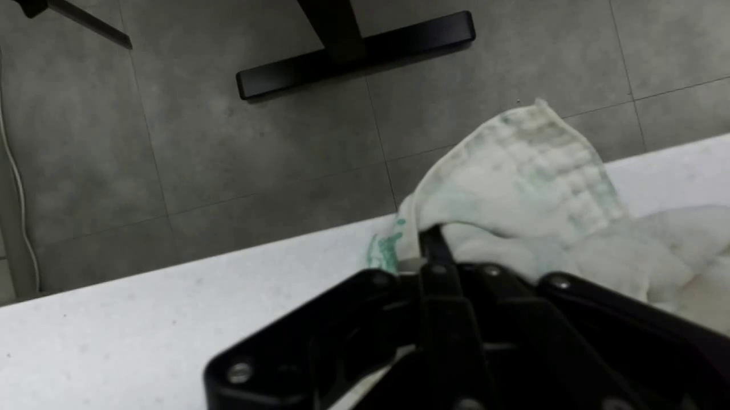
The picture puts the spot at [392, 72] at a depth of 1097 mm.
In this photo, of the spot at [686, 42] and the spot at [78, 365], the one closer to the camera is the spot at [78, 365].
From the spot at [686, 42] to the spot at [177, 241] it is 1403 mm.
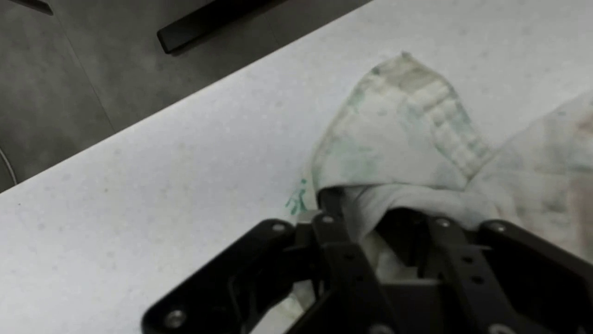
The picture puts the spot at [530, 16] at a depth of 156 mm.
In this photo, of the hem seen at [447, 113] and the spot at [142, 149], the one closer to the camera is the hem seen at [447, 113].
From the hem seen at [447, 113] to the spot at [511, 155] it is 35 mm.
